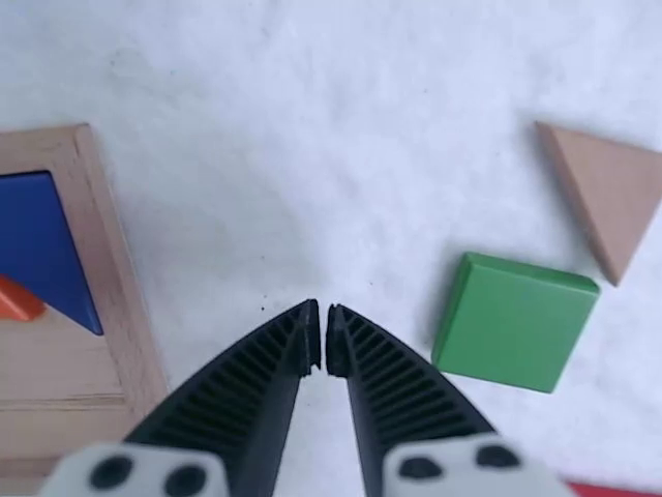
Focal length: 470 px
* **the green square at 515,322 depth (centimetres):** 13
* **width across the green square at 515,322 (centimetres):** 4
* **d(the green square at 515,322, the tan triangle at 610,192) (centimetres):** 4
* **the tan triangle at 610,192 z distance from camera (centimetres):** 12
